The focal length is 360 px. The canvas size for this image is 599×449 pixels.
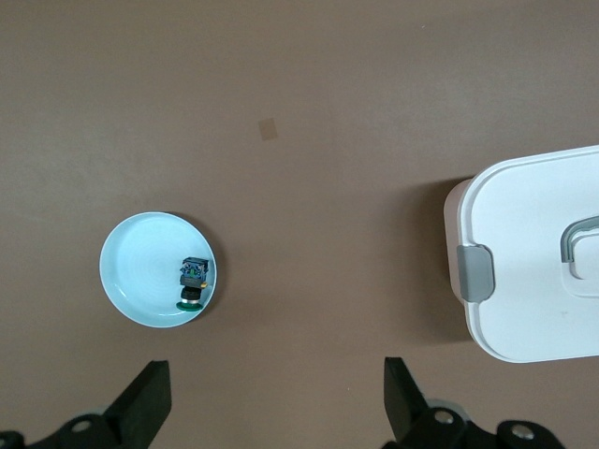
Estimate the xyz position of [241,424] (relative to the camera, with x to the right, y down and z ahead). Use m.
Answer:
(-0.104, 0.331, 0.610)

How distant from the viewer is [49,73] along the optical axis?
546mm

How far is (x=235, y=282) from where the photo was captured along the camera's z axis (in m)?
0.58

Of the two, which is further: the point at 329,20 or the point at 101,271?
the point at 101,271

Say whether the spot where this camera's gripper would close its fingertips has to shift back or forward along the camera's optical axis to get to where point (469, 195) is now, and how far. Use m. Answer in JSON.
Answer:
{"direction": "forward", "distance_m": 0.232}

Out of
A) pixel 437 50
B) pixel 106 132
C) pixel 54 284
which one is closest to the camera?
pixel 437 50

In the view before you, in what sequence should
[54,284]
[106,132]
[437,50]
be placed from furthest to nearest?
1. [54,284]
2. [106,132]
3. [437,50]

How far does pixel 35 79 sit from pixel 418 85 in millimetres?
578

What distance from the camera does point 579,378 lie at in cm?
57.1

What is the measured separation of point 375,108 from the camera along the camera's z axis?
0.53m

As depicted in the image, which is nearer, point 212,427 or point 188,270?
point 188,270

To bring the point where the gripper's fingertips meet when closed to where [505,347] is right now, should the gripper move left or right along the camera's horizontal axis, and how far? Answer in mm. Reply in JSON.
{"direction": "right", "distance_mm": 245}

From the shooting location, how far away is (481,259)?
400 mm

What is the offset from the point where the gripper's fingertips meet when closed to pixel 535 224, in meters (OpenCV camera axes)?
(0.265, -0.067, 0.229)

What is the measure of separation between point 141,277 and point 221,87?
0.32 m

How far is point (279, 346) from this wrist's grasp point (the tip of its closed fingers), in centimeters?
44.4

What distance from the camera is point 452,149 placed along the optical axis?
53.5 cm

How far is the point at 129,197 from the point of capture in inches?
22.31

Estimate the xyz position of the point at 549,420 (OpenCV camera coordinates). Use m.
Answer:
(0.400, 0.310, 0.582)

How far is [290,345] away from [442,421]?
50.8 centimetres

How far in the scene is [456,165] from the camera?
0.54 m

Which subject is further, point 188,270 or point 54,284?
point 54,284

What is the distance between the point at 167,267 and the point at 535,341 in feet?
1.69

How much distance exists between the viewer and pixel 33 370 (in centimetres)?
61.4

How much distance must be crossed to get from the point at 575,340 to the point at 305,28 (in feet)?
1.74

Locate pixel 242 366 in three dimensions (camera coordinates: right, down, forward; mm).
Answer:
(-98, 227, 596)

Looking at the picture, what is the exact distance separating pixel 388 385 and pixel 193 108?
510mm
